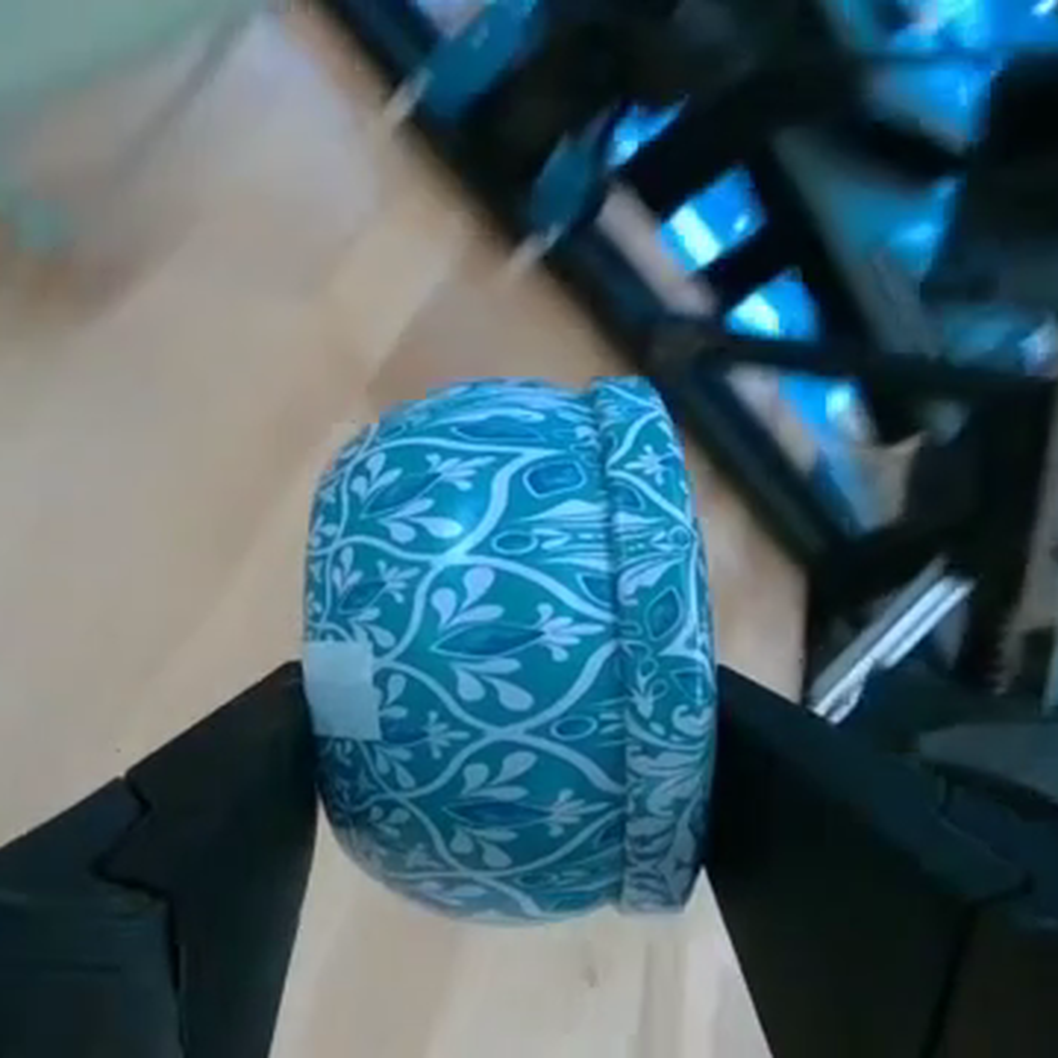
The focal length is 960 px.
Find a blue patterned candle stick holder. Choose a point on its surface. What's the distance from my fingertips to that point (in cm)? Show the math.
Where the fingertips would meet: at (499, 704), depth ≈ 11.0 cm
Blue patterned candle stick holder: at (509, 662), depth ≈ 8.5 cm
Forward = object depth - fingertip depth = 8.5 - 11.0 = -2.5 cm
Right of the fingertips ≈ -0.1 cm
Down from the fingertips ≈ -0.8 cm
Total distance = √(forward² + right² + down²) = √((-2.5)² + (-0.1)² + (-0.8)²) = 2.6 cm
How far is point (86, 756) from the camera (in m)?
0.266
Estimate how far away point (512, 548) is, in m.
0.088
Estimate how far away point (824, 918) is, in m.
0.075
